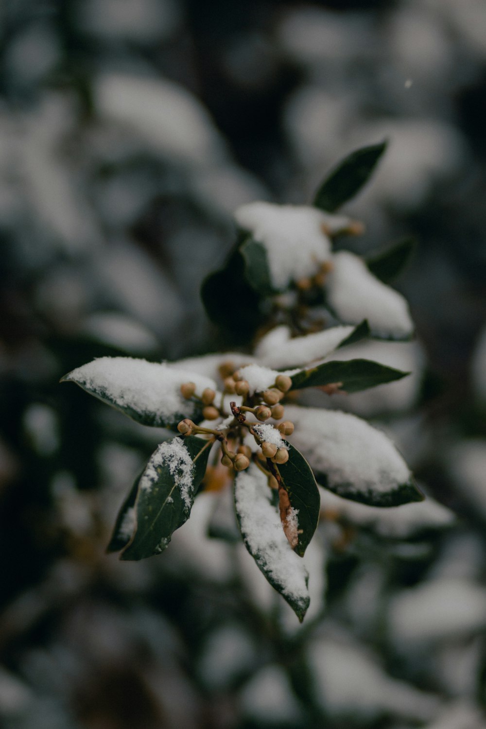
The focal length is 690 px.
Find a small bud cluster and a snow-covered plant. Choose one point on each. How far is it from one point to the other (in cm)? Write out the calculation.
Small bud cluster: pixel (248, 405), depth ≈ 27.5 cm
Snow-covered plant: pixel (267, 388), depth ≈ 27.2 cm
Difference across the image ≈ 1.0 cm
Depth difference = 27.5 - 27.2 = 0.3 cm
Total distance = sqrt(difference across the image^2 + depth difference^2) = sqrt(1.0^2 + 0.3^2) = 1.0 cm
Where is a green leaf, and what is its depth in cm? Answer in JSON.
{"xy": [269, 539], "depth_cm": 25.1}
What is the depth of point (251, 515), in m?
0.256
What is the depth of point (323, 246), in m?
0.344
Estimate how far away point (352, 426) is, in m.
0.292
